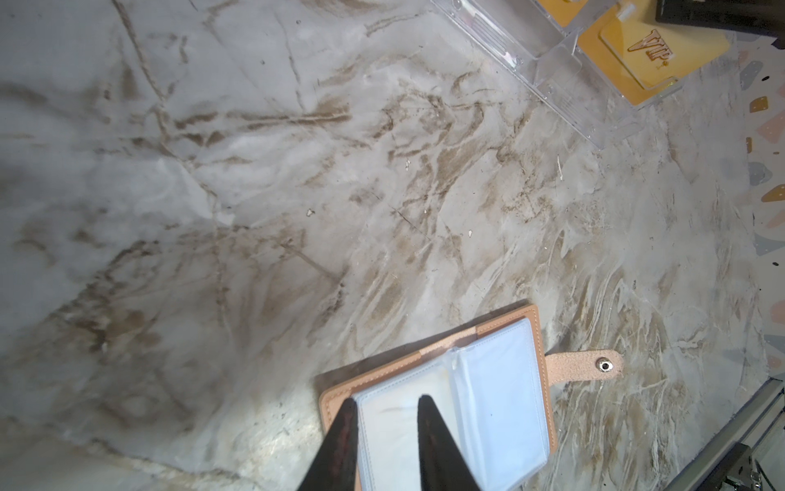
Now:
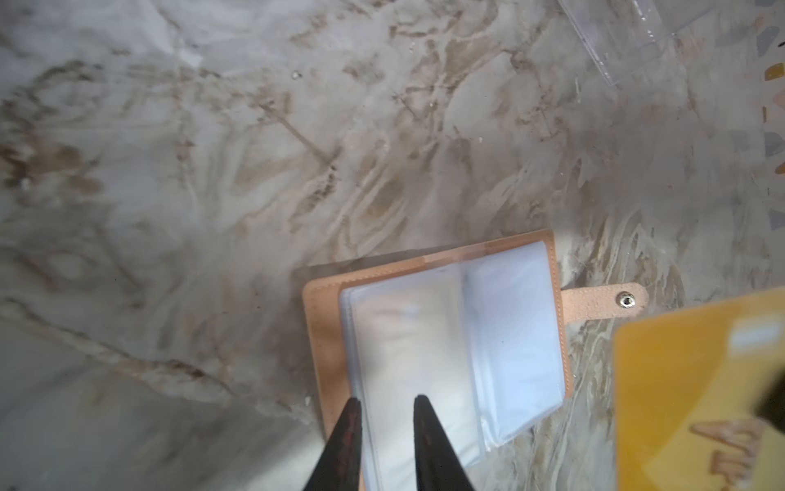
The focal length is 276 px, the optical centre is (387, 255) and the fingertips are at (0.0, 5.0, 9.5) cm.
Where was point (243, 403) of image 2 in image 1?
out of view
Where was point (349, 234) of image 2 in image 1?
[356, 339]
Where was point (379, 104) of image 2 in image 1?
[380, 222]
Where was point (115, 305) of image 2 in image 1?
[172, 431]
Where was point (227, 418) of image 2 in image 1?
out of view
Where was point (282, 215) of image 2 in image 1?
[301, 333]
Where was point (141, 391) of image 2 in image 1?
out of view
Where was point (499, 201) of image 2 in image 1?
[488, 284]
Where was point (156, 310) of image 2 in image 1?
[203, 430]
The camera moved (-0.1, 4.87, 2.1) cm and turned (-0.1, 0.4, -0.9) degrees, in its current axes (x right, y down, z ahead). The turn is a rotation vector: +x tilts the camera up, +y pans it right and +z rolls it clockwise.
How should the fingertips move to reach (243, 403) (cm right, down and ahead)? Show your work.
In image 1: out of view, so can't triangulate
Depth ≈ 10.1 cm
Right of the camera ≈ -5.3 cm
Down from the camera ≈ 5.1 cm
Offset = (right, down, depth) - fingertips = (-5.3, 5.1, 10.1) - (0.0, 5.0, 9.5) = (-5.3, 0.1, 0.6) cm
Between the fingers? no
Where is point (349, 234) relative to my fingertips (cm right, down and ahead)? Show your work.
In image 1: (356, 339)
Lens distortion: small
With the camera's turn undone = (356, 339) rotated by (0.1, -0.4, 0.9) degrees = (353, 338)
Shift in y = 338 - 234 = 104 px
Pixels from centre = 338 - 255 = 83 px
Depth = (focal length · move down - pixels from centre · move ahead) / shift = (276 · 4.87 - 83 · 2.1) / 104 = (1344.12 - 174.3) / 104 = 1169.82 / 104 = 11.2 cm
Right of the camera = (x - centre x) · depth / focal length = (349 - 387) · 11.2 / 276 = -1.5 cm
Down from the camera = (y - centre y) · depth / focal length = (234 - 255) · 11.2 / 276 = -0.9 cm
Offset = (right, down, depth) - fingertips = (-1.5, -0.9, 11.2) - (0.0, 5.0, 9.5) = (-1.5, -5.9, 1.7) cm
Between the fingers? no
